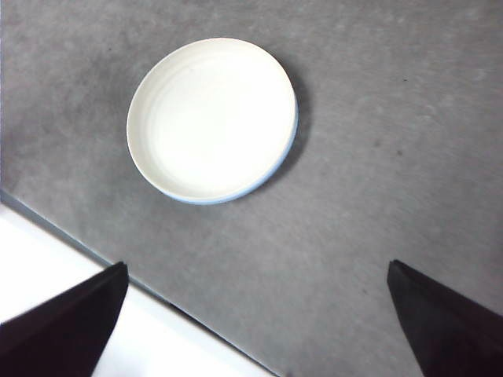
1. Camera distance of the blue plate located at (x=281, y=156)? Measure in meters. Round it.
I'd say 0.38 meters.
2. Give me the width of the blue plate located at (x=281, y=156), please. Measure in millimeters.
Approximately 200 millimeters.
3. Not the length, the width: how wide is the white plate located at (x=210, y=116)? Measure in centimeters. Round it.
About 20 centimeters.
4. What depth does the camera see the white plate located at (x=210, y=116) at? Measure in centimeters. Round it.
Estimated at 43 centimeters.
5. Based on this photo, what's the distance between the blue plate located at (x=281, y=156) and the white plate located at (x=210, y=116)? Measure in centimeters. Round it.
approx 11 centimeters
